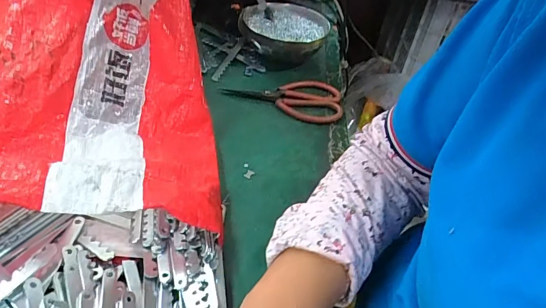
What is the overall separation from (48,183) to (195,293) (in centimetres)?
15.6

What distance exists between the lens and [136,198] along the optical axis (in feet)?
1.16

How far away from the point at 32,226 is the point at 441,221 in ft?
1.18

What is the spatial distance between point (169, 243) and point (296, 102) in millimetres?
296

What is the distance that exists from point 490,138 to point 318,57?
1.576 ft

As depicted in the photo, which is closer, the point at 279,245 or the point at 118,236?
the point at 279,245

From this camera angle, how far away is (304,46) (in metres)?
0.63

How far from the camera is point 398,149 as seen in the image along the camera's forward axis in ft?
1.15

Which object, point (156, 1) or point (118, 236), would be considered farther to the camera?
point (156, 1)

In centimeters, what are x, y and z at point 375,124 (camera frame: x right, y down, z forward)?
(10.0, -2.9, 38.0)

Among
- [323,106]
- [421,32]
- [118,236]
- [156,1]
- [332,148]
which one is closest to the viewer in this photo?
[118,236]

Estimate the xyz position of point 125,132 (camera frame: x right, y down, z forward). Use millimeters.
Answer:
(-166, -25, 441)

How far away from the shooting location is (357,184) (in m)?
0.35

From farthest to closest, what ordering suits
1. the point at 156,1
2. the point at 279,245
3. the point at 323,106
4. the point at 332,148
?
the point at 323,106 > the point at 332,148 > the point at 156,1 > the point at 279,245

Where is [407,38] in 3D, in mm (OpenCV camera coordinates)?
(385, -329, 1118)

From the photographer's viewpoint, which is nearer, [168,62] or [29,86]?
[29,86]

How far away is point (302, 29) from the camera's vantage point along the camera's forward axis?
2.145 feet

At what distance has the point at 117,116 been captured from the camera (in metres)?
0.45

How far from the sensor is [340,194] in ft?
1.15

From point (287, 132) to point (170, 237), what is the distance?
0.23 metres

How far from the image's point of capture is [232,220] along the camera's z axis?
0.44m

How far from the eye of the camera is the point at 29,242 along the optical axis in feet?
1.19

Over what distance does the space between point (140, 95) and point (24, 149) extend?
0.446ft
